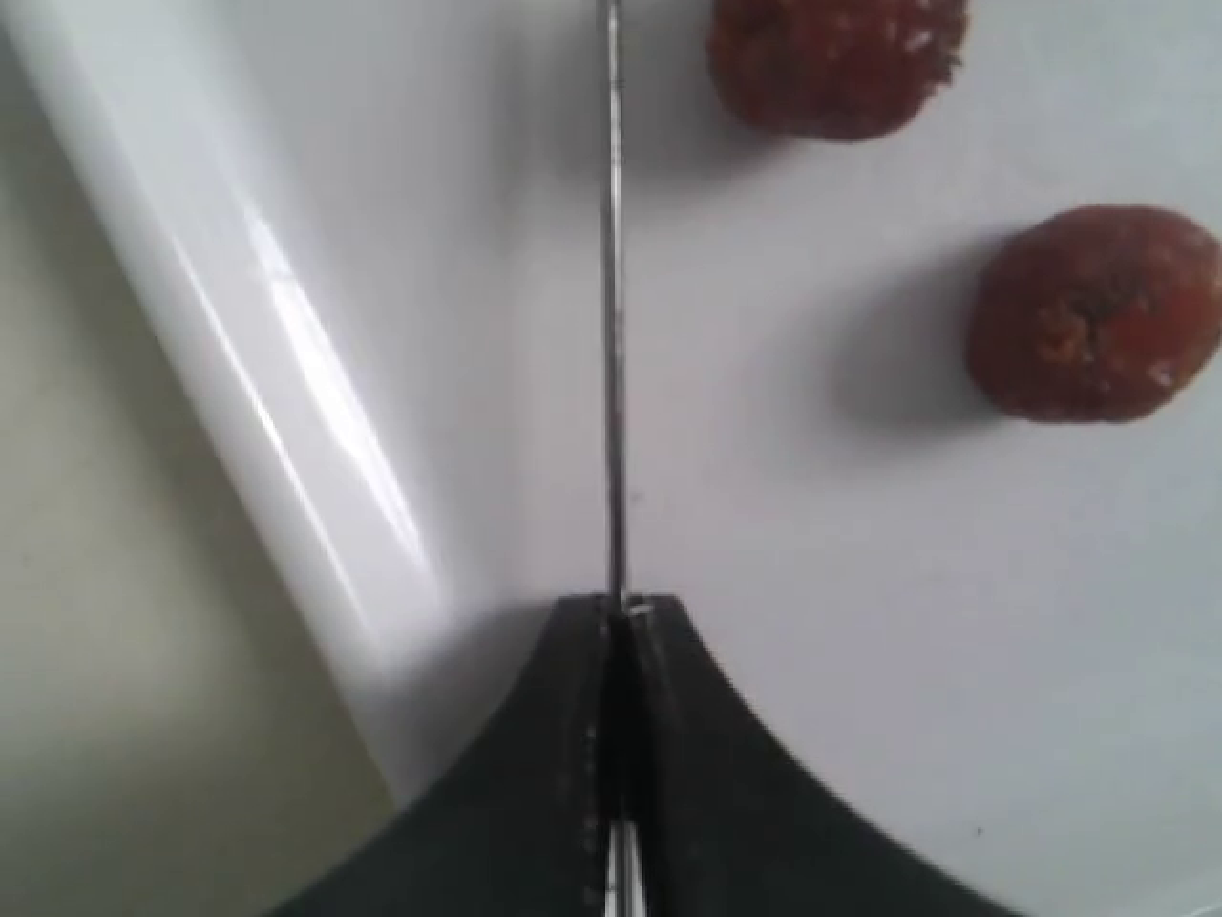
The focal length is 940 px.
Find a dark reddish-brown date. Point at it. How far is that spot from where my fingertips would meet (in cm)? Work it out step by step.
Where the fingertips would meet: pixel (619, 666), depth ≈ 12.0 cm
Dark reddish-brown date: pixel (1096, 319), depth ≈ 9.9 cm
Forward = object depth - fingertip depth = 9.9 - 12.0 = -2.1 cm
Right of the fingertips ≈ 4.9 cm
Down from the fingertips ≈ -4.2 cm
Distance = √(forward² + right² + down²) = √((-2.1)² + 4.9² + (-4.2)²) = 6.8 cm
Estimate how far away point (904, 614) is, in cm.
12.4
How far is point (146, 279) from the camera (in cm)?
10.9
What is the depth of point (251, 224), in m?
0.11
